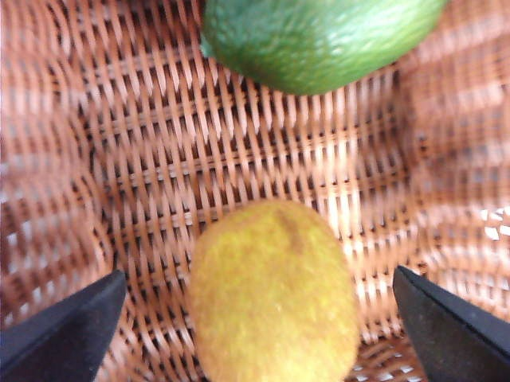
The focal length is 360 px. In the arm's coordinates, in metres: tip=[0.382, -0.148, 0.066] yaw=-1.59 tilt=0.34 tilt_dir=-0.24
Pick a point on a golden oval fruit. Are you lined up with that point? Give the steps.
Golden oval fruit: at (275, 295)
Going straight down, the gripper lands at: (263, 278)
Offset right in the picture ~ 0.002 m
Offset up in the picture ~ -0.001 m
Picture right, in the arm's axes = (cos(yaw), sin(yaw)) = (cos(-1.59), sin(-1.59)) = (-0.019, -1.000)
Picture up, in the arm's axes = (-sin(yaw), cos(yaw)) = (1.000, -0.019)
Move = offset right * picture right + offset up * picture up = 0.002 * (-0.019, -1.000) + (-0.001) * (1.000, -0.019) = (-0.001, -0.002) m
Target = tip + move = (0.382, -0.148) + (-0.001, -0.002) = (0.381, -0.150) m
Distance to move = sqrt((-0.001)**2 + (-0.002)**2) = 0.002 m
Lined up (within 0.02 m)? 0.002 < 0.02, so yes
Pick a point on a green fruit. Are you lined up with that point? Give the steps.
Green fruit: at (319, 40)
Going straight down, the gripper lands at: (263, 278)
Offset right in the picture ~ 0.016 m
Offset up in the picture ~ 0.073 m
Picture right, in the arm's axes = (cos(yaw), sin(yaw)) = (cos(-1.59), sin(-1.59)) = (-0.019, -1.000)
Picture up, in the arm's axes = (-sin(yaw), cos(yaw)) = (1.000, -0.019)
Move = offset right * picture right + offset up * picture up = 0.016 * (-0.019, -1.000) + 0.073 * (1.000, -0.019) = (0.073, -0.017) m
Target = tip + move = (0.382, -0.148) + (0.073, -0.017) = (0.455, -0.165) m
Distance to move = sqrt(0.073**2 + (-0.017)**2) = 0.075 m
Lined up (within 0.02 m)? 0.075 >= 0.02, so no
